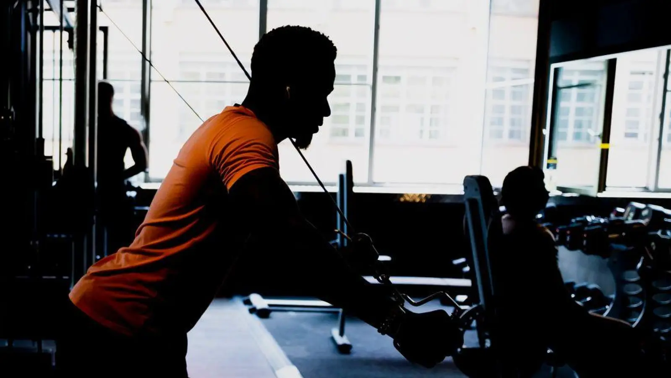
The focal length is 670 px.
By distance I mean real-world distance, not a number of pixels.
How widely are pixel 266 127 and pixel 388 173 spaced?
5024 millimetres

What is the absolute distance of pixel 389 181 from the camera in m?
6.14

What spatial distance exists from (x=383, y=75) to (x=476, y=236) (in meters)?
3.56

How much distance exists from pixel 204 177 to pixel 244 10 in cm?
488

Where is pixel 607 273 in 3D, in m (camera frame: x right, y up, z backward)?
(1.78, -0.55, -4.39)

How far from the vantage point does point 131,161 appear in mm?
5945

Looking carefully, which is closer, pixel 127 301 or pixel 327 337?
pixel 127 301

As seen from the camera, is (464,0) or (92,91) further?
(464,0)

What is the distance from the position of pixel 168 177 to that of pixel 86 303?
274 mm

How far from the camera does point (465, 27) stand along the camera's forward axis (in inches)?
240

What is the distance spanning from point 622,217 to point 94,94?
3.15 meters

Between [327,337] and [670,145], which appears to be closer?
[327,337]

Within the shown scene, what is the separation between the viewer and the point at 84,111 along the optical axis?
107 inches

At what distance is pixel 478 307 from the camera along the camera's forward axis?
266 centimetres

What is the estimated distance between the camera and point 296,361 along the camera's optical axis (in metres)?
3.84

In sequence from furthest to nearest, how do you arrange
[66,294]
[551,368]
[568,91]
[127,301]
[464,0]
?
[464,0] > [568,91] > [551,368] > [66,294] > [127,301]

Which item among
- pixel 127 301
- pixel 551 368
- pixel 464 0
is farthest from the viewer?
pixel 464 0

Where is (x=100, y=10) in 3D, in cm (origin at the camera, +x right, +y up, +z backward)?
(-103, 79, -296)

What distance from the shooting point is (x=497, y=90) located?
586 centimetres

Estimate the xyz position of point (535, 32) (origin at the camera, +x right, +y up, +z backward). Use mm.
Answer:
(1639, 1279, -5504)

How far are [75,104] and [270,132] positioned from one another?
1.85 metres

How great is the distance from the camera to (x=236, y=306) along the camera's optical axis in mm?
5094

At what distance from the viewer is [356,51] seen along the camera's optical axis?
597 centimetres
